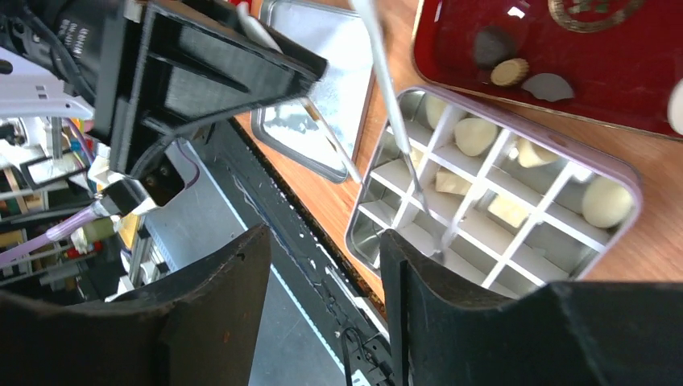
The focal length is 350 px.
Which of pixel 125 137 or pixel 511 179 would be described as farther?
pixel 511 179

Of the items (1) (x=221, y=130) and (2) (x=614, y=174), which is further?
(1) (x=221, y=130)

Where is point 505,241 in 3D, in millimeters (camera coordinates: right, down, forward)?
(137, 41, 282)

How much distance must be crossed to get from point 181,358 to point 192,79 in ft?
0.48

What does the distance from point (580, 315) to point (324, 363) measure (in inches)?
22.02

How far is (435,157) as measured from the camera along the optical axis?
0.919ft

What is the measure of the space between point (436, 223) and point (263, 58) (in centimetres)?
23.6

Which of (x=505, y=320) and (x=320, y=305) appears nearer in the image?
(x=505, y=320)

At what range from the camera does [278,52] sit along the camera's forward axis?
0.17 m

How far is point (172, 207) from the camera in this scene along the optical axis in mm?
764

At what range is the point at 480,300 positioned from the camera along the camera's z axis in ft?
0.22

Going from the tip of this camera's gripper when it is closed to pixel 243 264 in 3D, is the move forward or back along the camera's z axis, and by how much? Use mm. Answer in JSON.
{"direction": "back", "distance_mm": 39}

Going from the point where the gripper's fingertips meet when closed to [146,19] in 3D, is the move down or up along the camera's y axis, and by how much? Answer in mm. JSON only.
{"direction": "up", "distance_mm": 96}

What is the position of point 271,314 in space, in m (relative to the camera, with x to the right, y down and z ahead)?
(-0.116, 0.213, 0.596)

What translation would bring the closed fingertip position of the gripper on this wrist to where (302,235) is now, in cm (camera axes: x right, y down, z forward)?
(-4.5, 4.5, 34.7)

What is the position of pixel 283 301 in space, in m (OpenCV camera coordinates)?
(-0.088, 0.181, 0.562)

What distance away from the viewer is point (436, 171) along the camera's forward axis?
0.31 m

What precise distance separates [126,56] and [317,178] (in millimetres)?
295

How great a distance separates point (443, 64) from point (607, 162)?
149mm

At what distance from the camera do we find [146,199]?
0.840ft

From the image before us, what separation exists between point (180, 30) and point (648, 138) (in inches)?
11.70

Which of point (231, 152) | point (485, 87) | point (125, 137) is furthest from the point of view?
point (231, 152)

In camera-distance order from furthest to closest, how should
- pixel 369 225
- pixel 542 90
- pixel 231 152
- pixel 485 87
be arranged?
pixel 231 152
pixel 369 225
pixel 485 87
pixel 542 90

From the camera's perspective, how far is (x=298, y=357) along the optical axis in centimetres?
57.3

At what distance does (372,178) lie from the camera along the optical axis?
1.096ft

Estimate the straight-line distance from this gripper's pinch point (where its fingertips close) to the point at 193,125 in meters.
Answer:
0.10

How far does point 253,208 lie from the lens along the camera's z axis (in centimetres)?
55.7
